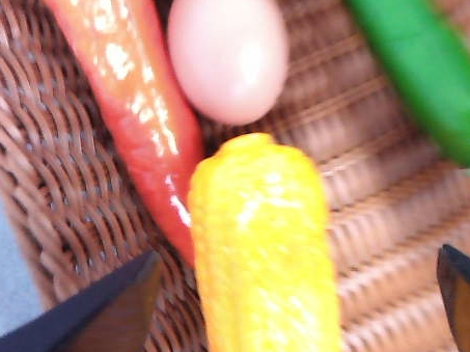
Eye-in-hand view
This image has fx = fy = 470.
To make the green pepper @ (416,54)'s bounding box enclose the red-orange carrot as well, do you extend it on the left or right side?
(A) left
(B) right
A
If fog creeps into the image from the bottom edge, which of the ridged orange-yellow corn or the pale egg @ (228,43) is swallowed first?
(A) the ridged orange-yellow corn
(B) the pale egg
A
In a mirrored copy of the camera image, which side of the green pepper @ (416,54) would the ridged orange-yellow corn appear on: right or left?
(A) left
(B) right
B
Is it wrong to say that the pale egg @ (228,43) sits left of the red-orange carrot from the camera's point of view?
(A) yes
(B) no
A
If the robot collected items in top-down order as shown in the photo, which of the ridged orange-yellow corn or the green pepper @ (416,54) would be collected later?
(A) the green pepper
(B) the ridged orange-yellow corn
B
